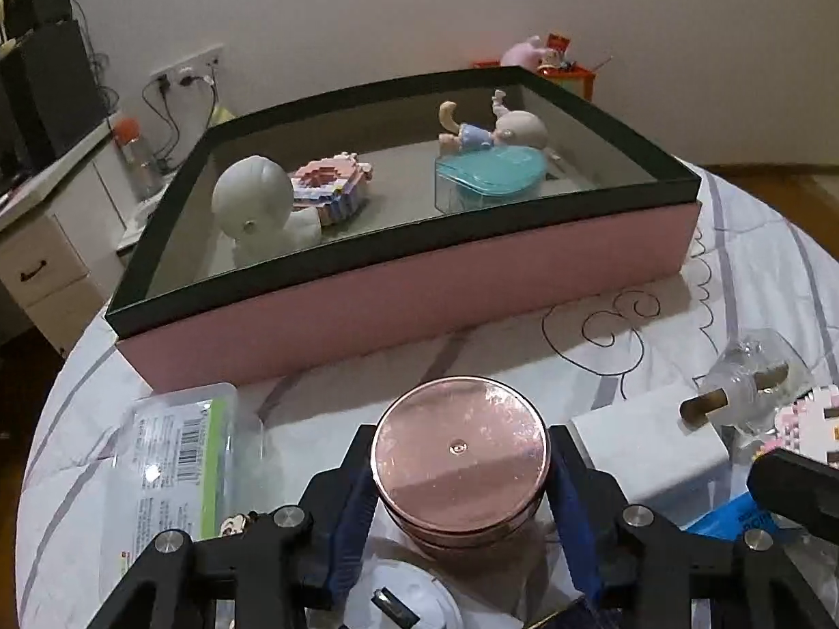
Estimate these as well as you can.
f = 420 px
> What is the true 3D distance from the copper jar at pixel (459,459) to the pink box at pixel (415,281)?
The real-world distance between the copper jar at pixel (459,459) and the pink box at pixel (415,281) is approximately 8.4 centimetres.
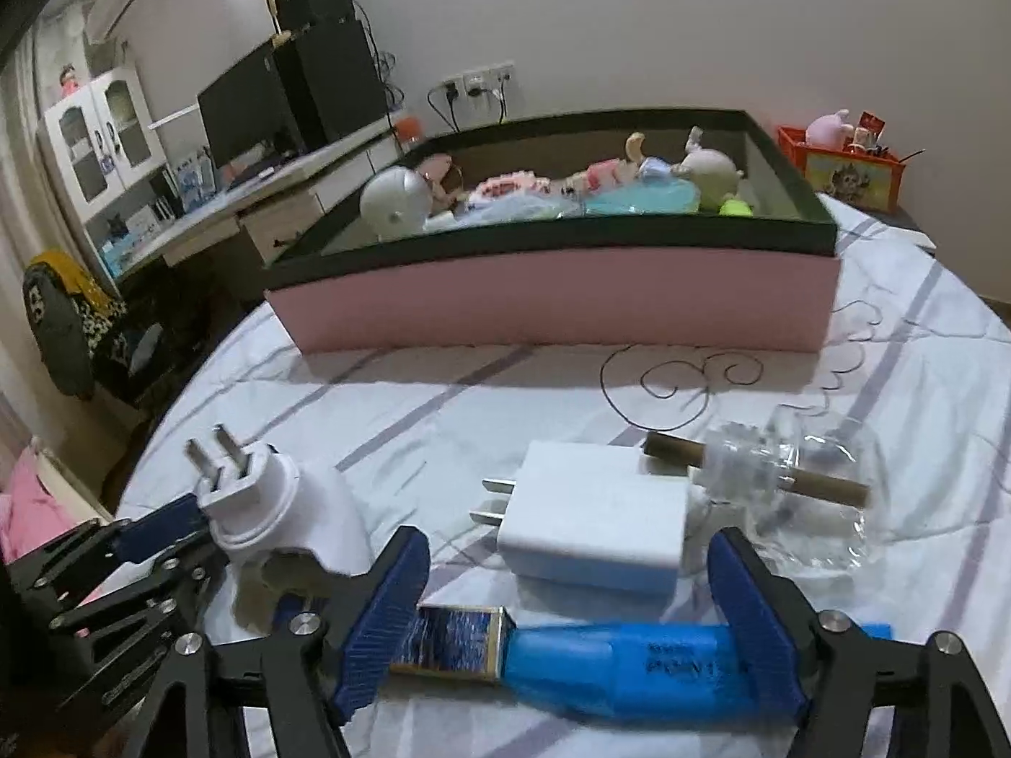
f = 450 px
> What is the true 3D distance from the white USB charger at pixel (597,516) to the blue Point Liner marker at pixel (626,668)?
The real-world distance between the white USB charger at pixel (597,516) and the blue Point Liner marker at pixel (626,668) is approximately 4.0 centimetres.
